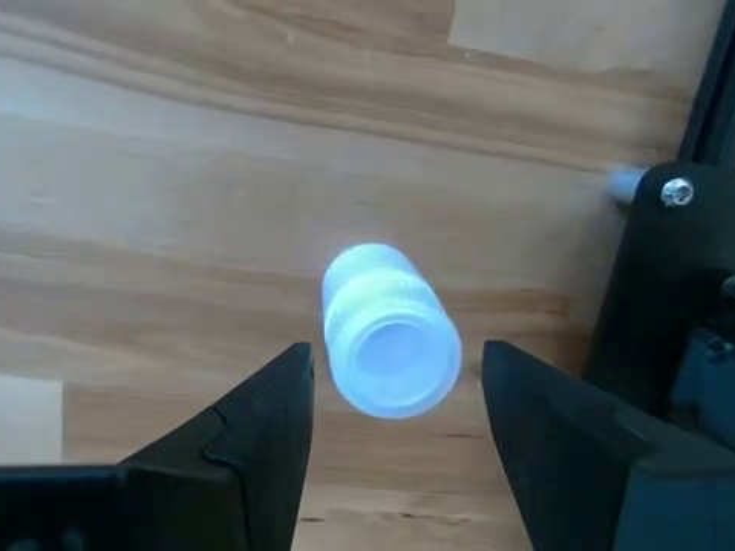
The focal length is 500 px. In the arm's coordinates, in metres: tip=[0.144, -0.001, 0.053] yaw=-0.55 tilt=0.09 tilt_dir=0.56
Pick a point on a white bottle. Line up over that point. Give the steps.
White bottle: pixel (386, 331)
Where the gripper would land: (400, 341)
Error right in the image ≈ -0.004 m
Error up in the image ≈ 0.002 m
Image right, in the arm's axes = (cos(yaw), sin(yaw)) = (cos(-0.55), sin(-0.55)) = (0.853, -0.523)
Image up, in the arm's axes = (-sin(yaw), cos(yaw)) = (0.523, 0.853)
Move = error right × image right + error up × image up = -0.004 × (0.853, -0.523) + 0.002 × (0.523, 0.853) = (-0.002, 0.004) m
Goal = tip + move = (0.144, -0.001) + (-0.002, 0.004) = (0.142, 0.003) m
Length of the move = √((-0.002)² + 0.004²) = 0.004 m
Lined up before the move (within 0.02 m)? 0.004 < 0.02, so yes
